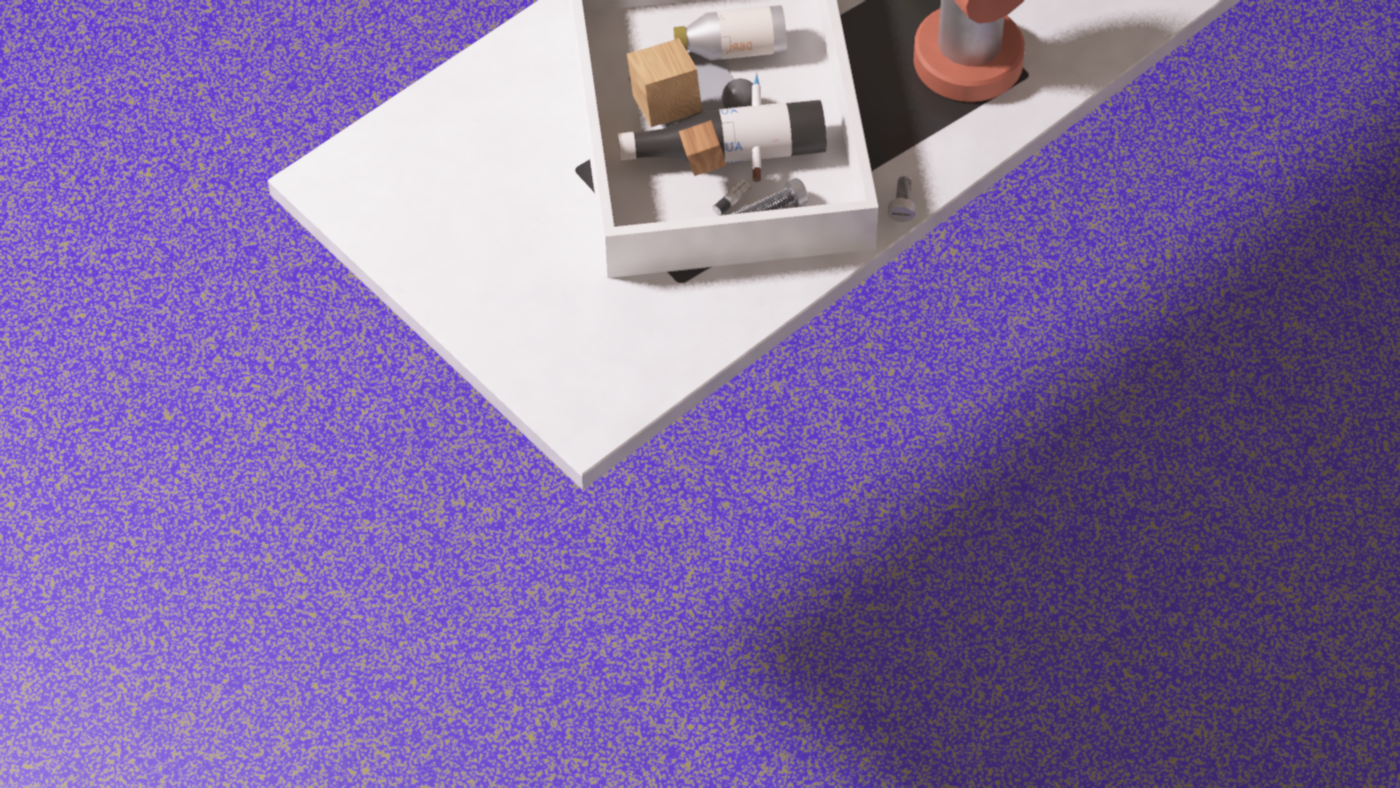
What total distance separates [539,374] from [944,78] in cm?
59.6

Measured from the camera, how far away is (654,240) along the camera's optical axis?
11.723 ft

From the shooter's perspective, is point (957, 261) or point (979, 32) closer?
point (979, 32)

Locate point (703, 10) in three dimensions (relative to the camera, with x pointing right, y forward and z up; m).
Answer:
(0.004, 3.837, 0.449)

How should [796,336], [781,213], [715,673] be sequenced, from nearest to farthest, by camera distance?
[781,213] < [715,673] < [796,336]

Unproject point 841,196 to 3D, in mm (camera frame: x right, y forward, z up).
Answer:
(159, 3676, 221)

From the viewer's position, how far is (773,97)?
376.0 centimetres

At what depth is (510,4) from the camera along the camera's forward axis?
4.980m

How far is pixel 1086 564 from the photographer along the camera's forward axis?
4396 millimetres

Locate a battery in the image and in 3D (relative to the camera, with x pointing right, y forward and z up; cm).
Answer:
(731, 197), at (3.5, 366.0, 21.9)

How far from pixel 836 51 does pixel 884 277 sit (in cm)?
99.9

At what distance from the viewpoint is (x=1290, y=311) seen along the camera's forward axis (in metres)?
4.634

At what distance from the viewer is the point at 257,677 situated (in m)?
4.308

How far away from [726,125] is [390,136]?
390 mm

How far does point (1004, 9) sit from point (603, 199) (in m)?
0.499

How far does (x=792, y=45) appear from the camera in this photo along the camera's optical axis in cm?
380.5

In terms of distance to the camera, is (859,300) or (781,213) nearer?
(781,213)

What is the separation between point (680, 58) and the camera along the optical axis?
3.664 meters
